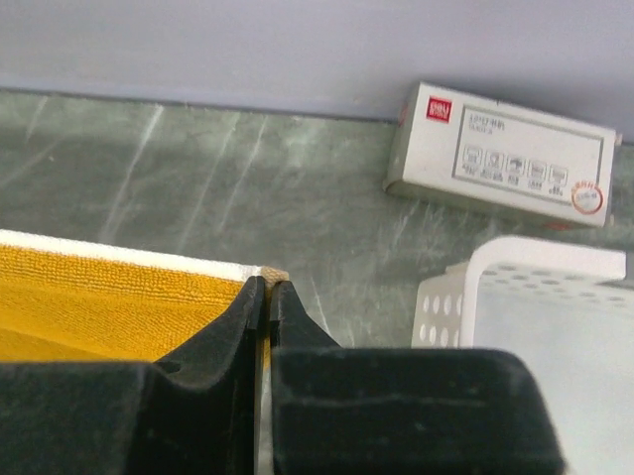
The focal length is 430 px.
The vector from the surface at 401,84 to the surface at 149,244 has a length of 0.17 meters.
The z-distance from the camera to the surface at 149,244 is 0.24 meters.
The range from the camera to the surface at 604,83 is 0.23 meters.
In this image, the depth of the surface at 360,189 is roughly 0.26 meters.
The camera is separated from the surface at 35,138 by 0.24 meters.
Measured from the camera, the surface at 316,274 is 0.25 meters away.
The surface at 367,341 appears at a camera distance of 0.25 meters.
